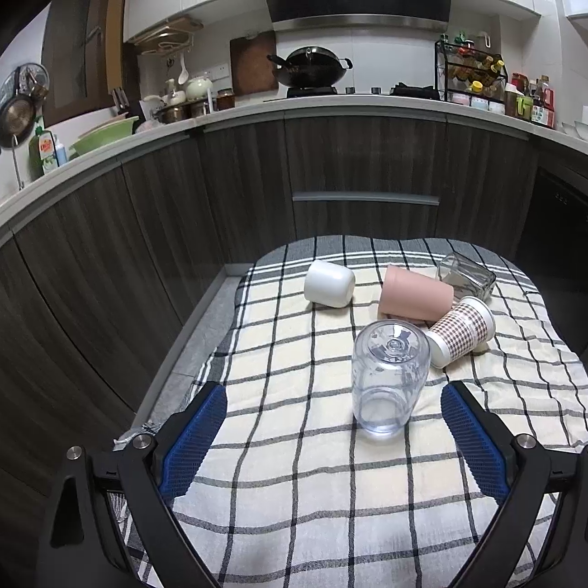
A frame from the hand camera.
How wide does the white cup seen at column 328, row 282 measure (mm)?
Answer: About 75 mm.
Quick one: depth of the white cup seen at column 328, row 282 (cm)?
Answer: About 41.0 cm.
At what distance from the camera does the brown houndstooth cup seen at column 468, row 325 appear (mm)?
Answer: About 327 mm.
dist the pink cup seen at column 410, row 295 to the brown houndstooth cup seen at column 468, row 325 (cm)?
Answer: About 9.4 cm.
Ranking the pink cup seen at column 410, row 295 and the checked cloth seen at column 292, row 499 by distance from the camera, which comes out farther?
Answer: The pink cup.
